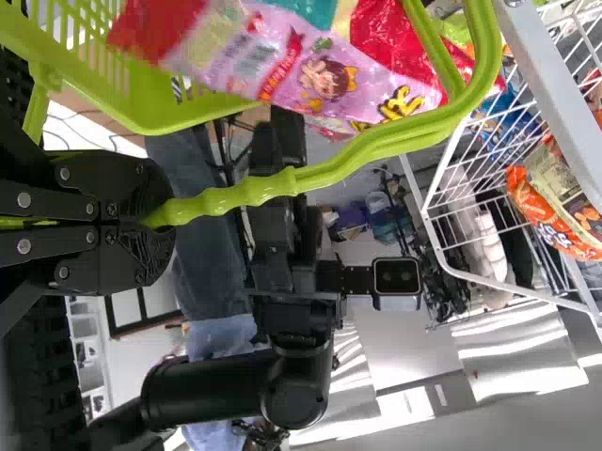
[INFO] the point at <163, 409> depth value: 0.431 meters
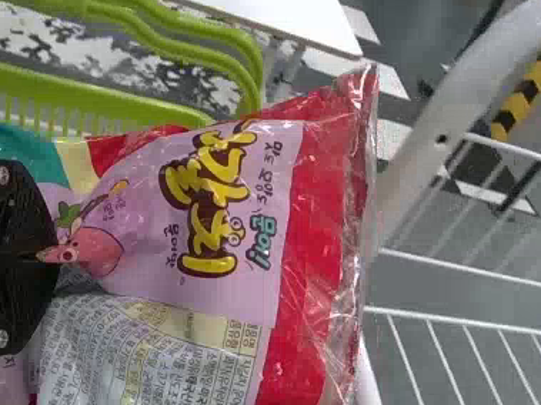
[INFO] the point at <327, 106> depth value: 0.211 meters
